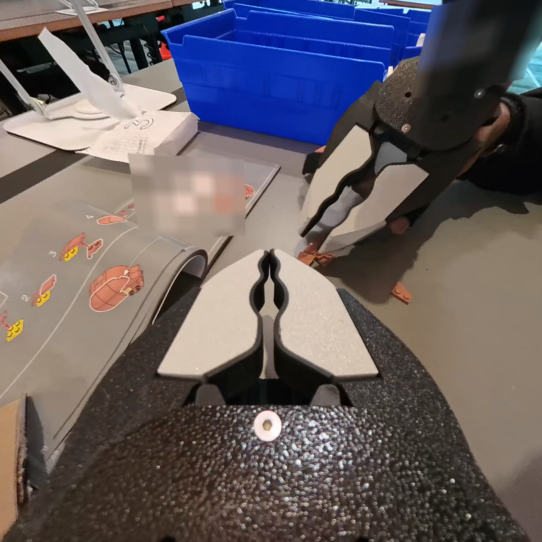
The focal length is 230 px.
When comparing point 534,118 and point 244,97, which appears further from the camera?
point 244,97

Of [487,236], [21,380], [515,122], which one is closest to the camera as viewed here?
[21,380]

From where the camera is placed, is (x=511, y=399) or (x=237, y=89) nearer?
(x=511, y=399)

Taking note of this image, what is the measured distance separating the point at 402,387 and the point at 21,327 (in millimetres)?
230

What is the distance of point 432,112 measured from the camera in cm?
15.3

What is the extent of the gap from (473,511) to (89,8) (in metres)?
2.170

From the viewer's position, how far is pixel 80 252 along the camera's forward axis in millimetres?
168

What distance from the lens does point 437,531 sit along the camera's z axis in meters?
0.037

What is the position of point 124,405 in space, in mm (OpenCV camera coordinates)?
(-36, 33, 56)

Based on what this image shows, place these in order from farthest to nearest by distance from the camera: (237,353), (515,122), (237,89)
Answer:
1. (237,89)
2. (515,122)
3. (237,353)

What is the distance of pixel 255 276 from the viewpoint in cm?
10.2

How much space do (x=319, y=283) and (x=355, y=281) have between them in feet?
0.396

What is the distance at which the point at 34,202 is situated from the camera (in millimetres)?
249

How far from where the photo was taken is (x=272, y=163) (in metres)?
0.304

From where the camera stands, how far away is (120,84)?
1.320ft

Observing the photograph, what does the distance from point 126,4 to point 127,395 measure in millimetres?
2314

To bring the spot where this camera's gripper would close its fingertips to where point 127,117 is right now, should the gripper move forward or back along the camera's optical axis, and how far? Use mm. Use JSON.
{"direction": "forward", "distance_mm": 194}

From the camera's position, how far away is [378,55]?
0.380m

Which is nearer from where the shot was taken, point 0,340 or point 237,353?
point 237,353

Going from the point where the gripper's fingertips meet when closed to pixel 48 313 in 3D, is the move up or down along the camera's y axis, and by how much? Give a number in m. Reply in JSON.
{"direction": "down", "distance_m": 0.040}

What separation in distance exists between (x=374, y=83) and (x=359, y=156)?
0.055m

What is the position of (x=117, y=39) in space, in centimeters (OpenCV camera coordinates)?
(-96.5, -145.5, 143.2)

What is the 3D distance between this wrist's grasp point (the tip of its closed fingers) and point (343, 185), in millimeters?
96

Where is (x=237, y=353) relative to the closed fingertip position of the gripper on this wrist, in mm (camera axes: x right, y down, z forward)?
(-9, 35, -75)

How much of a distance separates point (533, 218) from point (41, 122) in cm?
67.7

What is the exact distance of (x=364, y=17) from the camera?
0.587 metres

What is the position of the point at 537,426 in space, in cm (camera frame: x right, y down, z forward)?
(17.1, 10.0, 14.6)
